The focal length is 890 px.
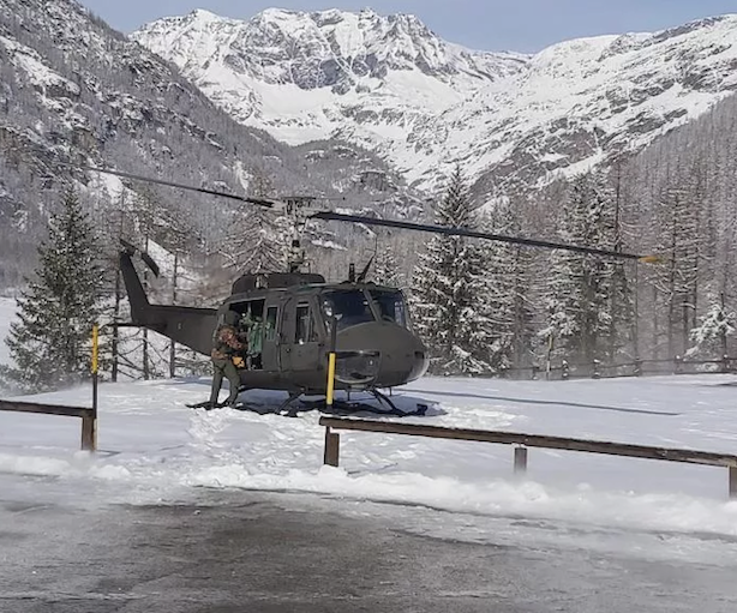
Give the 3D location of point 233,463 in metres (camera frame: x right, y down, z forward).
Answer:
(-1.86, 2.17, 12.29)

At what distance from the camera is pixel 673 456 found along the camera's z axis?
33.8ft

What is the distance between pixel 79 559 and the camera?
7520 millimetres

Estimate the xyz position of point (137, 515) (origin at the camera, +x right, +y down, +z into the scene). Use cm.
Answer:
(-242, 219, 935)

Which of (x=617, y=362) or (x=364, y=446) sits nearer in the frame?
(x=364, y=446)

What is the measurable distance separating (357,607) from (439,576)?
3.65ft

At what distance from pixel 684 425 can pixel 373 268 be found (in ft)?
133

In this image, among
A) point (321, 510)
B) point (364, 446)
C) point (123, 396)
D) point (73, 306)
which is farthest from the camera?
point (73, 306)

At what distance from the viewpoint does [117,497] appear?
10.2m

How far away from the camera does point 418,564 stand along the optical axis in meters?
7.70

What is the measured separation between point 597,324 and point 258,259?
22564mm

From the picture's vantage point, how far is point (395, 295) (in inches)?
679

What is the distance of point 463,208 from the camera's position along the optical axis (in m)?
46.4

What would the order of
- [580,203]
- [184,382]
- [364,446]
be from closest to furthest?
1. [364,446]
2. [184,382]
3. [580,203]

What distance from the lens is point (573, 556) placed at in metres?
8.23

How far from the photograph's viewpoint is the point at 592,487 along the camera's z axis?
11336 mm

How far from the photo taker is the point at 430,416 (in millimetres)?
18141

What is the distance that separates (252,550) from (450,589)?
2005 mm

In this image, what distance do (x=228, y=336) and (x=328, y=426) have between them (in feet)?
18.2

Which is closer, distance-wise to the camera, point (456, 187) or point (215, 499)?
point (215, 499)

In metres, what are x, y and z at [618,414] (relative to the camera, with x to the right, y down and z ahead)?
(5.73, 2.47, 20.42)

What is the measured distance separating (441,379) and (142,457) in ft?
62.3

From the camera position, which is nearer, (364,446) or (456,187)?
(364,446)
